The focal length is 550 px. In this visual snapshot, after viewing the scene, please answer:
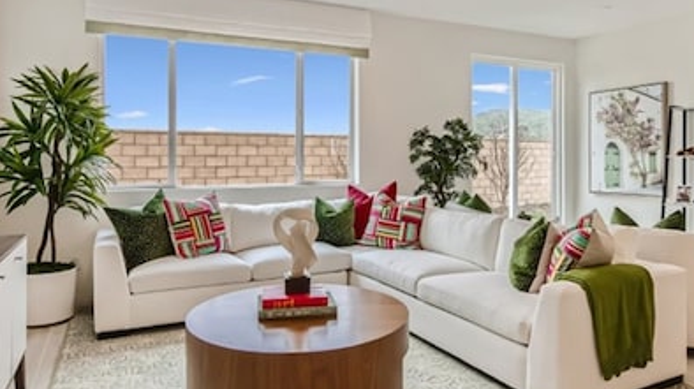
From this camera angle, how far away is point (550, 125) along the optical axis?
6888 mm

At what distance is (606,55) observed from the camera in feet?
21.2

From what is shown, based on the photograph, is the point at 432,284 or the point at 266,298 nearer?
the point at 266,298

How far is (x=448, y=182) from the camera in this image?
18.4ft

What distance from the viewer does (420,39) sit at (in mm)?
5801

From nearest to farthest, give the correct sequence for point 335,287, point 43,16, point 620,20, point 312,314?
point 312,314, point 335,287, point 43,16, point 620,20

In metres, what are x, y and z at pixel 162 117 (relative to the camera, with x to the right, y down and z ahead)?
(-1.60, -0.68, 4.76)

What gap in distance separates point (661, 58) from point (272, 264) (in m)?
4.75

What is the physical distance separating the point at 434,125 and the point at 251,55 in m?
2.12

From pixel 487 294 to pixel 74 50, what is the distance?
11.9 ft

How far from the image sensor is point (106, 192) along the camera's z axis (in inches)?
178

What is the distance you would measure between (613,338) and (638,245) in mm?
926

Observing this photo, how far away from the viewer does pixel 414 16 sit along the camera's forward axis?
5692mm

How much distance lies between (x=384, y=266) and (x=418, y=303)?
486mm

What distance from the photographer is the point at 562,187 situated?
6878 millimetres

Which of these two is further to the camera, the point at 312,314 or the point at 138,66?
the point at 138,66

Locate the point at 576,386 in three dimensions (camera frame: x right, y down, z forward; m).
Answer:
(1.03, 0.86, 2.53)

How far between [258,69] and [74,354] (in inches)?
114

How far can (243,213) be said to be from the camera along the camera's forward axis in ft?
14.8

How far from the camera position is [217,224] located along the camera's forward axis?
14.0ft

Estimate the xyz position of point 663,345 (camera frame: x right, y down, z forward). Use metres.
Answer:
(1.60, 0.76, 2.83)

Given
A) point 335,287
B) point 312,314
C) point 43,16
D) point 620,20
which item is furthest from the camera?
point 620,20

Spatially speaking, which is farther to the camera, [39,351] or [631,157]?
[631,157]
